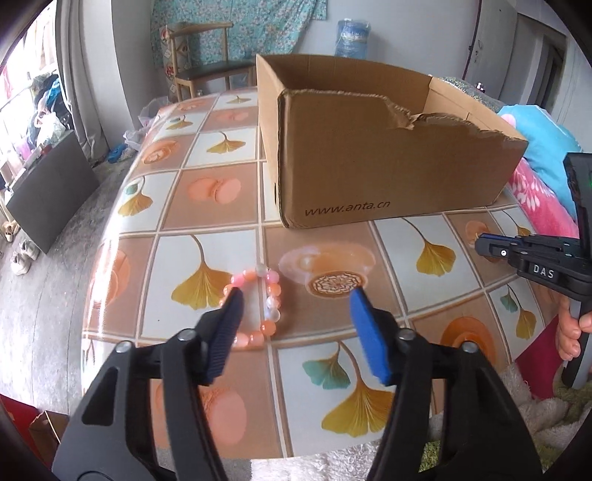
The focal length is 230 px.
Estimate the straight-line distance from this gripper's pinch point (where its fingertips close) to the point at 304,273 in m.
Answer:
0.036

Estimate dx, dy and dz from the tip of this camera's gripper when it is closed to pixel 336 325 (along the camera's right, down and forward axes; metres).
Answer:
(0.026, 0.025, 0.012)

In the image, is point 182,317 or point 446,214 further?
point 446,214

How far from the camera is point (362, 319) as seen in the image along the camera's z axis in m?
0.093

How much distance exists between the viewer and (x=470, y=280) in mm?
163

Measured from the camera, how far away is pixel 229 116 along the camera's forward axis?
0.339 meters

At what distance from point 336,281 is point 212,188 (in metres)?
0.153

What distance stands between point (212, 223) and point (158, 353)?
0.462 ft

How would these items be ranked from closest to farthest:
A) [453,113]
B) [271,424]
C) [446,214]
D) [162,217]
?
[271,424]
[162,217]
[446,214]
[453,113]

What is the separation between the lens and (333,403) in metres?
0.109

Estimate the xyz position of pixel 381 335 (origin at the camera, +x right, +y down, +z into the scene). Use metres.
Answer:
(0.031, 0.037, 0.075)

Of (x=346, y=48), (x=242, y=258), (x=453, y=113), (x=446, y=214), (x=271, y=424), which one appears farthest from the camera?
(x=346, y=48)

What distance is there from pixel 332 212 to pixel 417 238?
0.087m

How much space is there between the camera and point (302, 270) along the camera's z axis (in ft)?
0.550

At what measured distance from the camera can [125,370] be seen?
4.7 centimetres

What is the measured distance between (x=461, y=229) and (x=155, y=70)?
2.007m

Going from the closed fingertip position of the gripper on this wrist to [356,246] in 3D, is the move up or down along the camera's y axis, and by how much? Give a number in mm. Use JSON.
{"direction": "up", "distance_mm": 26}

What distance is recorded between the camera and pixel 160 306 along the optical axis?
0.456 feet

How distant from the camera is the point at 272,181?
0.229m

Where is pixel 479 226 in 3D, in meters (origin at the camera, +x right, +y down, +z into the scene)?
(0.216, -0.011, 0.207)

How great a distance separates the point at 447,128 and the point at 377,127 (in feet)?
0.198

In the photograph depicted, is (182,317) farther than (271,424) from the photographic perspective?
Yes

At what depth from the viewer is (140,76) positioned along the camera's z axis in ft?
3.238

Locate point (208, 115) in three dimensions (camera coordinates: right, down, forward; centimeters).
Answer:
(-16.1, -21.7, 34.6)

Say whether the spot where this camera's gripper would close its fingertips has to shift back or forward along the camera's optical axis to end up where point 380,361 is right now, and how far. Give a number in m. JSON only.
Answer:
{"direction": "back", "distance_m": 0.064}

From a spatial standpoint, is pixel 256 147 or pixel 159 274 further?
pixel 256 147

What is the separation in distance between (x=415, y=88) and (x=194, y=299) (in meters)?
0.432
